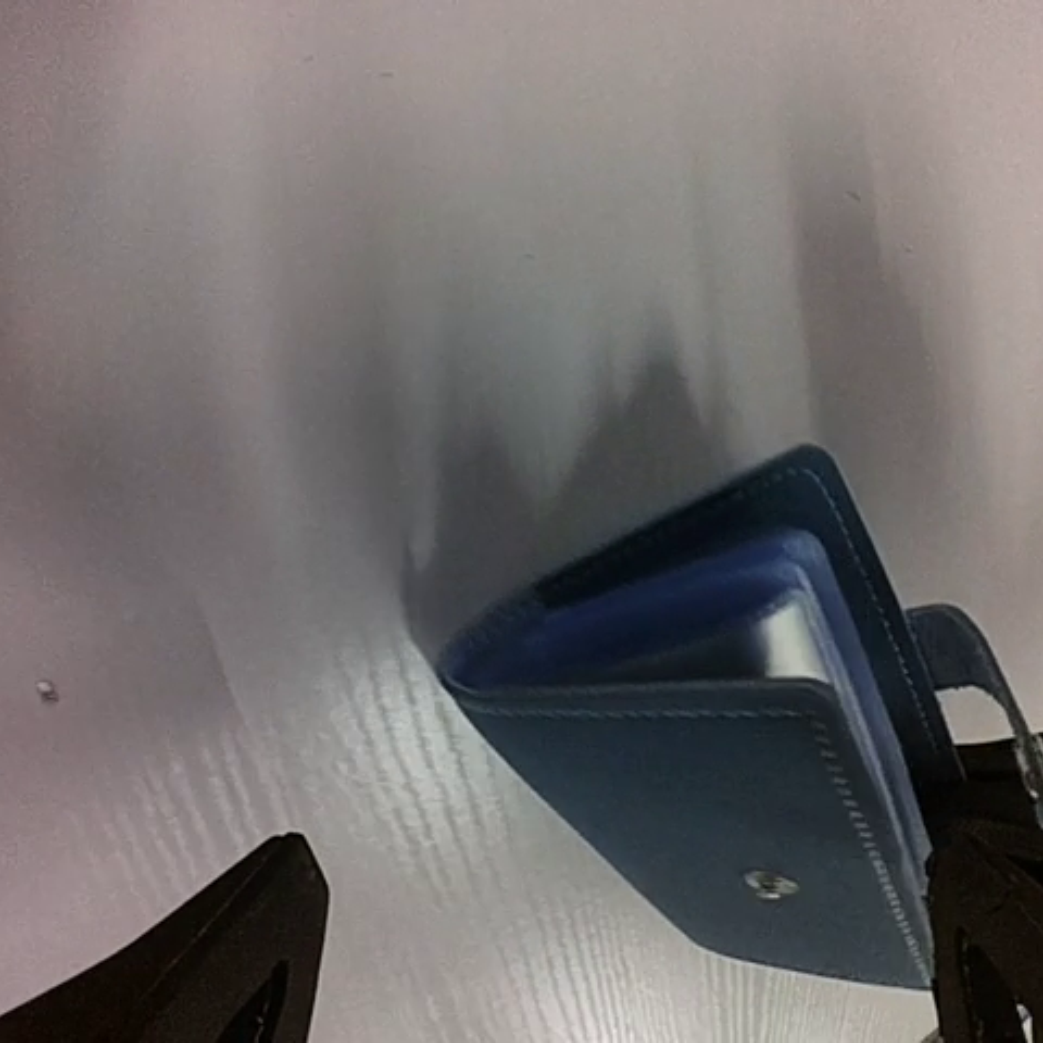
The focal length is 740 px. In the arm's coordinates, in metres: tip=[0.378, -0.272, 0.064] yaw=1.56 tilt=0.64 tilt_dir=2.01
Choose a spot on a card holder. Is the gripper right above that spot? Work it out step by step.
Card holder: at (746, 748)
Where the gripper would land: (462, 735)
Error right in the image ~ 0.023 m
Error up in the image ~ 0.016 m
Image right, in the arm's axes = (cos(yaw), sin(yaw)) = (cos(1.56), sin(1.56)) = (0.011, 1.000)
Image up, in the arm's axes = (-sin(yaw), cos(yaw)) = (-1.000, 0.011)
Move = error right * image right + error up * image up = 0.023 * (0.011, 1.000) + 0.016 * (-1.000, 0.011) = (-0.016, 0.023) m
New position = tip + move = (0.378, -0.272) + (-0.016, 0.023) = (0.362, -0.249) m
Distance to move = sqrt((-0.016)**2 + 0.023**2) = 0.028 m
Lined up (within 0.02 m)? 0.028 >= 0.02, so no
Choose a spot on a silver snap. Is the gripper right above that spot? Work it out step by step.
Silver snap: at (770, 885)
Where the gripper would land: (462, 735)
Error right in the image ~ 0.041 m
Error up in the image ~ -0.025 m
Image right, in the arm's axes = (cos(yaw), sin(yaw)) = (cos(1.56), sin(1.56)) = (0.011, 1.000)
Image up, in the arm's axes = (-sin(yaw), cos(yaw)) = (-1.000, 0.011)
Move = error right * image right + error up * image up = 0.041 * (0.011, 1.000) + (-0.025) * (-1.000, 0.011) = (0.025, 0.041) m
New position = tip + move = (0.378, -0.272) + (0.025, 0.041) = (0.403, -0.231) m
Distance to move = sqrt(0.025**2 + 0.041**2) = 0.048 m
Lined up (within 0.02 m)? 0.048 >= 0.02, so no
